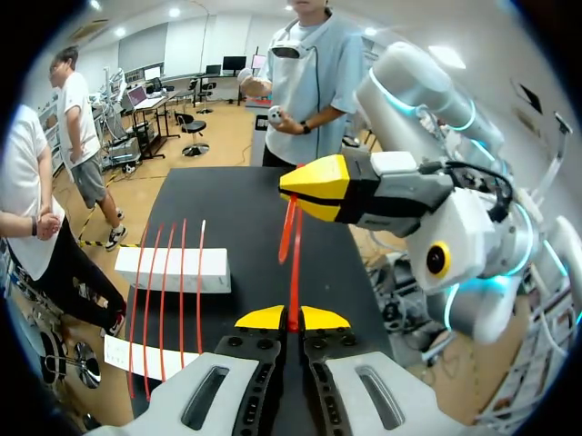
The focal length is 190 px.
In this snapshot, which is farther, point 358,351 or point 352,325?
point 352,325

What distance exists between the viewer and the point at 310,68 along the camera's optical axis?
51.5cm

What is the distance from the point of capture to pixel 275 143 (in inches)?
32.10

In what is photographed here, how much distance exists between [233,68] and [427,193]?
4629 mm

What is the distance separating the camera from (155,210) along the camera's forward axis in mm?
535

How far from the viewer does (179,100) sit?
3231 mm

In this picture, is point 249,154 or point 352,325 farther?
point 249,154

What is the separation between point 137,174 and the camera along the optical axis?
169.0 centimetres

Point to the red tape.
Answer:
(295,264)

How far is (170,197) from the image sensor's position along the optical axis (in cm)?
58.3

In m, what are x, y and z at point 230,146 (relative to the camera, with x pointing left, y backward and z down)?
(0.865, -2.326, -1.039)

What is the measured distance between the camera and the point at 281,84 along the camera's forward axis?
0.624 metres

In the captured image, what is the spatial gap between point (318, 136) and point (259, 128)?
104.0 centimetres

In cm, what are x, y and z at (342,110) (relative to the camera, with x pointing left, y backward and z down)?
(-17.1, -60.1, -41.7)

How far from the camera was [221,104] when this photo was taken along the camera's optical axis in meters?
3.491

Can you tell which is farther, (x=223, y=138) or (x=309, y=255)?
(x=223, y=138)

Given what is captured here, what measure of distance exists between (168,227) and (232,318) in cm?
34.3

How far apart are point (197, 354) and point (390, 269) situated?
1194mm
